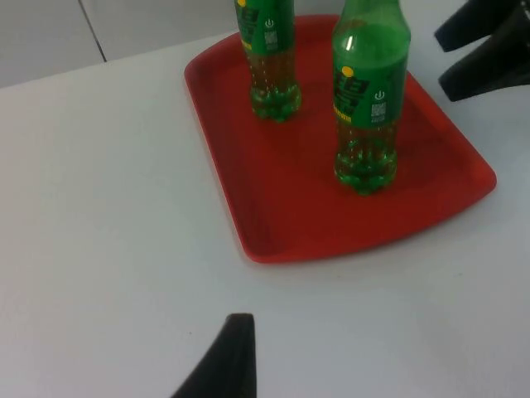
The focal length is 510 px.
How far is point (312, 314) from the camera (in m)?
0.438
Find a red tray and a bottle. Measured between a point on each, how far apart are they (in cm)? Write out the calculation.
Red tray: pixel (293, 213), depth ~ 50.7 cm
Bottle: pixel (373, 32), depth ~ 38.2 cm
Difference in the image plane ~ 14.6 cm
Depth difference = 50.7 - 38.2 = 12.5 cm
Total distance = sqrt(difference in the image plane**2 + depth difference**2) = sqrt(14.6**2 + 12.5**2) = 19.2 cm
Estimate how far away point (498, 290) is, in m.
0.436
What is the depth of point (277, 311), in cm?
44.4
